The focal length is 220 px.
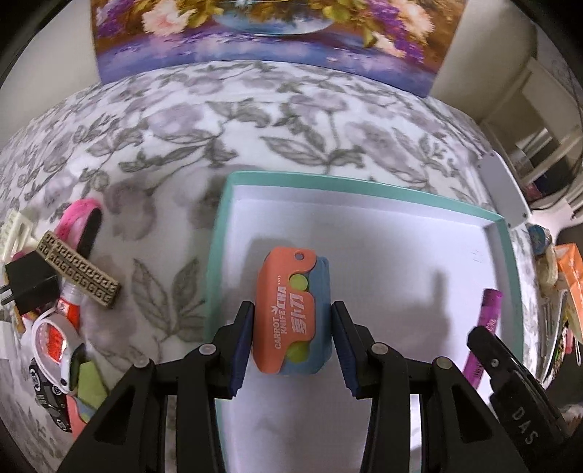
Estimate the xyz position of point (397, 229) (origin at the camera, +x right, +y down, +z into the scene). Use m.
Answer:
(0.088, -0.017, 0.168)

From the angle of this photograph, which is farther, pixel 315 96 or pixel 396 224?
pixel 315 96

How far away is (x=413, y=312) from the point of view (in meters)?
0.15

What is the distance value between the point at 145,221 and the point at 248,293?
97 mm

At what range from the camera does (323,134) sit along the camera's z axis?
0.640ft

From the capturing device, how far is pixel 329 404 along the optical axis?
4.68 inches

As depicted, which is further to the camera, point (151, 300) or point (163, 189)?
point (163, 189)

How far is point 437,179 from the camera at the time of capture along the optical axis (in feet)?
0.67

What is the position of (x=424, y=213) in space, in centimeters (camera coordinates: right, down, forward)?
(12.0, -3.3, 17.3)

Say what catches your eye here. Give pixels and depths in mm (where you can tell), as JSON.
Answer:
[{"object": "painting", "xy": [269, 32]}, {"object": "carrot knife toy", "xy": [291, 312], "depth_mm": 107}]

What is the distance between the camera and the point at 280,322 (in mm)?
104

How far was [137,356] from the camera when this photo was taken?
0.11 meters

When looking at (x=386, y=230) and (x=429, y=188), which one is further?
(x=429, y=188)

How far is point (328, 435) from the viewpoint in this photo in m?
0.11

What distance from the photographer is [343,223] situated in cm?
16.2

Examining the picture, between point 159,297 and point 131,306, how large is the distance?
0.03 m

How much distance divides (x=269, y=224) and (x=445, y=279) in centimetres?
15.7

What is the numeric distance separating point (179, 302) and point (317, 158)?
0.522ft
